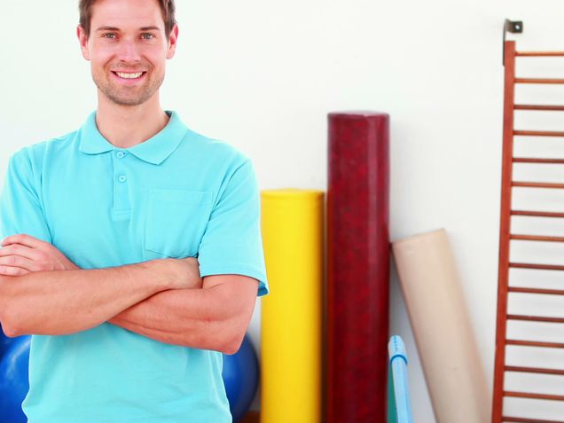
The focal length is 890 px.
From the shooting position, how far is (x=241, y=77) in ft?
12.0

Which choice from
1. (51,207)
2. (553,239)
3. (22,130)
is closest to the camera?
(51,207)

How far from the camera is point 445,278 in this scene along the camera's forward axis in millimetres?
3332

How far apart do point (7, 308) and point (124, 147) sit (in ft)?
1.13

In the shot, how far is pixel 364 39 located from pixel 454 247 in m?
0.89

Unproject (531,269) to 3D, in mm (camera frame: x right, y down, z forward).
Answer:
(952, 220, 3348)

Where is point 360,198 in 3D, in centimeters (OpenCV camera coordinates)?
(29, -5, 332)

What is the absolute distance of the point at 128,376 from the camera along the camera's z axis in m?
1.46

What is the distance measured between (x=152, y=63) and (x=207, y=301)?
42cm

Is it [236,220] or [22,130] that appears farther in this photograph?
[22,130]

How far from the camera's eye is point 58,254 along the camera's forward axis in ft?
4.97

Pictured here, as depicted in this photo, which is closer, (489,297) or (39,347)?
(39,347)

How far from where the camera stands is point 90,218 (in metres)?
1.50

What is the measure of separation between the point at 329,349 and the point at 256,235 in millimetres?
1911

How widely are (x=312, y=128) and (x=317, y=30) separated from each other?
39 cm

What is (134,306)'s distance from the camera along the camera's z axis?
4.88 ft

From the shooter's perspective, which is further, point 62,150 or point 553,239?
point 553,239

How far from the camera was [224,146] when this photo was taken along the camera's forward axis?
158cm

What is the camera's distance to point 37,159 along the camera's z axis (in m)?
1.55

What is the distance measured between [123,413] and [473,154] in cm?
227

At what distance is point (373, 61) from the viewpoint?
349cm

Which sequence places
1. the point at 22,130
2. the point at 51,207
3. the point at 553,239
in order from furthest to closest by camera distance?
1. the point at 22,130
2. the point at 553,239
3. the point at 51,207

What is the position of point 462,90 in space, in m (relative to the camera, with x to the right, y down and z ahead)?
(0.69, -0.46, 3.39)
